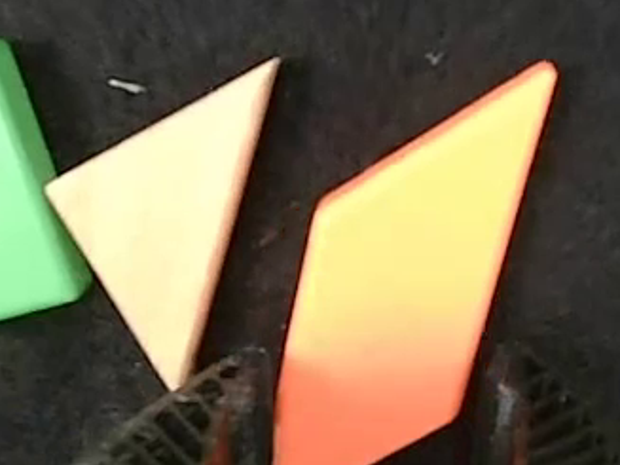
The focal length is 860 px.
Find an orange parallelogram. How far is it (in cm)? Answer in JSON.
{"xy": [406, 241], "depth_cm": 11.7}
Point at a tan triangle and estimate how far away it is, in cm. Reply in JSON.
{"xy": [146, 205], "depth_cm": 11.5}
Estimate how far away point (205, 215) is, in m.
0.12
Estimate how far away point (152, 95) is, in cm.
11.6
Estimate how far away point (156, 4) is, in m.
0.11
